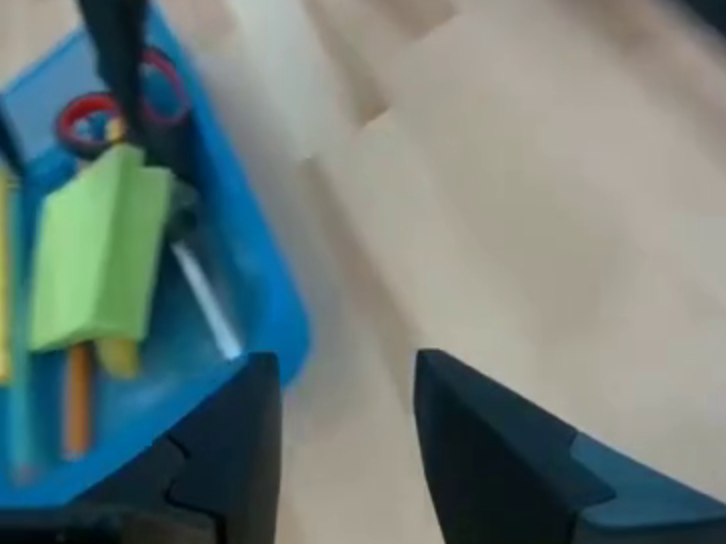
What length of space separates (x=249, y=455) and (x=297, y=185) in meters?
0.205

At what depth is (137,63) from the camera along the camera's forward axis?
24.6 cm

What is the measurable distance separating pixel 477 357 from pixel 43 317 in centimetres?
18.1

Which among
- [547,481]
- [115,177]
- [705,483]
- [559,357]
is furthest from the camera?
[115,177]

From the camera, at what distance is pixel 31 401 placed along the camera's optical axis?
10.02 inches

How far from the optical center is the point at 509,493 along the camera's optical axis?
0.240 feet

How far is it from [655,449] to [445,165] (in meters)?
0.117

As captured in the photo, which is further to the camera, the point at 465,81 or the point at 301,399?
the point at 465,81

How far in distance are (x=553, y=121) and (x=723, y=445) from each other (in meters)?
0.117

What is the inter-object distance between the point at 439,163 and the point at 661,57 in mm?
81

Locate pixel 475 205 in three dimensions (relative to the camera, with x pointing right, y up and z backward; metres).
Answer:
(0.038, 0.024, -0.234)

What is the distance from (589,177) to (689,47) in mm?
57

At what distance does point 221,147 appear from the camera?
0.271 metres

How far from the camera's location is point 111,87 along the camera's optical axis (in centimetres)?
25.3

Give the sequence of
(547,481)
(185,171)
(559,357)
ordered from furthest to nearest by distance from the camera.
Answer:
(185,171) → (559,357) → (547,481)

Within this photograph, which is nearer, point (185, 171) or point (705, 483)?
point (705, 483)

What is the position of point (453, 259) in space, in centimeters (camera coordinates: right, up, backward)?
(3.0, 0.4, -22.8)

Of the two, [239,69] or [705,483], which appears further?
[239,69]

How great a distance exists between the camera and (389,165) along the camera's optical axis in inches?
9.99

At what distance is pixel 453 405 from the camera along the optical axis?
0.291 feet

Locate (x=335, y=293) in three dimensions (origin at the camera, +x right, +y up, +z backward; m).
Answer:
(-0.011, -0.008, -0.239)

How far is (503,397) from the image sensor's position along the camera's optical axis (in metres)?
0.089

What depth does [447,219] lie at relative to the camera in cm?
23.5
